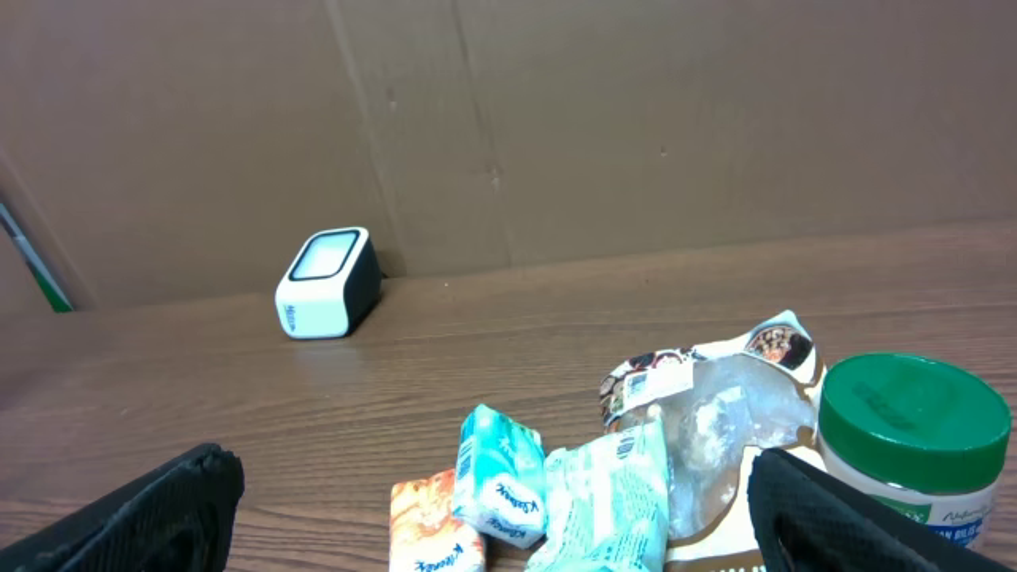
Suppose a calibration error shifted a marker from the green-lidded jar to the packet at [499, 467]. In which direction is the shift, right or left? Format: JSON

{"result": "left"}

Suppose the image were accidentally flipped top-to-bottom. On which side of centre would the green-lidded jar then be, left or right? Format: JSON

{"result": "right"}

